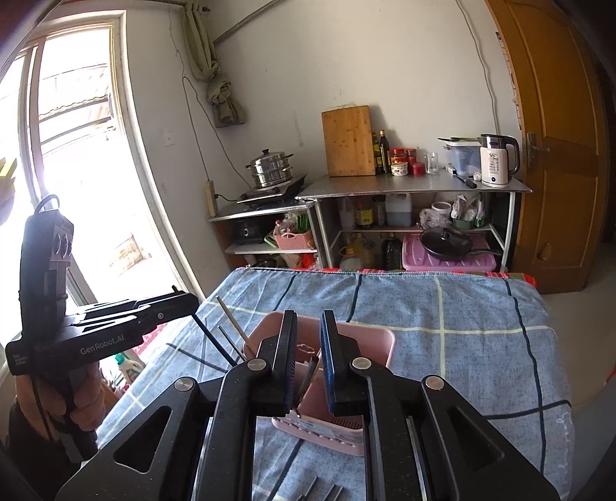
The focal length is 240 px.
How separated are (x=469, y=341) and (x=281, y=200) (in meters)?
1.151

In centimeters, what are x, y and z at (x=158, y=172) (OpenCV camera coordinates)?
(-84.5, -49.4, 109.5)

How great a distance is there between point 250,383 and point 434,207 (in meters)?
1.474

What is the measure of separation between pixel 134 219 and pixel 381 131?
135.18 inches

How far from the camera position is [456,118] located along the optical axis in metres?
1.013

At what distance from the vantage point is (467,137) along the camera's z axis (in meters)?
1.039

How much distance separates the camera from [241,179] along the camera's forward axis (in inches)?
66.49

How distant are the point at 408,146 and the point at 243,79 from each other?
1.251 meters

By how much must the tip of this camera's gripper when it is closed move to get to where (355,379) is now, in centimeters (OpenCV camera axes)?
(1.5, 0.3, -5.9)

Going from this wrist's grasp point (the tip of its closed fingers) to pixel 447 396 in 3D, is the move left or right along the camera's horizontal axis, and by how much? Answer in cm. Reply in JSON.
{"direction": "right", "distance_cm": 4.2}

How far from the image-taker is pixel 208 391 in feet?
0.211

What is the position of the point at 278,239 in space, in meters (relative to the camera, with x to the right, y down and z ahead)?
(-0.165, -0.112, 1.370)

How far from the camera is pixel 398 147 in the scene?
1.265 metres

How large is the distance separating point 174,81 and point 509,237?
212.0cm

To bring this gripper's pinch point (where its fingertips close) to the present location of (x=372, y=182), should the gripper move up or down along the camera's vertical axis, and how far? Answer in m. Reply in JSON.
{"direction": "up", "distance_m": 0.445}

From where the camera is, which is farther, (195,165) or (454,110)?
(195,165)

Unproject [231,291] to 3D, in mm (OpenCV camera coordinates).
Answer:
(-192, 85, 587)

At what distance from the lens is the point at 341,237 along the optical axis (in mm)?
1551

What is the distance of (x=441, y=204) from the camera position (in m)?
1.304

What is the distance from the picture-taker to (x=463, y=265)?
3.318ft

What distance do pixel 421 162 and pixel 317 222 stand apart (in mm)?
724

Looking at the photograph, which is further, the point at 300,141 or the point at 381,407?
the point at 300,141

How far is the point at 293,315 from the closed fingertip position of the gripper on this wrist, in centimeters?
1.8

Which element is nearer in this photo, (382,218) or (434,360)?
(434,360)

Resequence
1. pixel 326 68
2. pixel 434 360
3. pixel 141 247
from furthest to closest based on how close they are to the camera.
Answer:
pixel 141 247
pixel 326 68
pixel 434 360

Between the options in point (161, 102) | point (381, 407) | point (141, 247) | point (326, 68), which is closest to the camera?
point (381, 407)

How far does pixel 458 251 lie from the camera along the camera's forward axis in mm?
1027
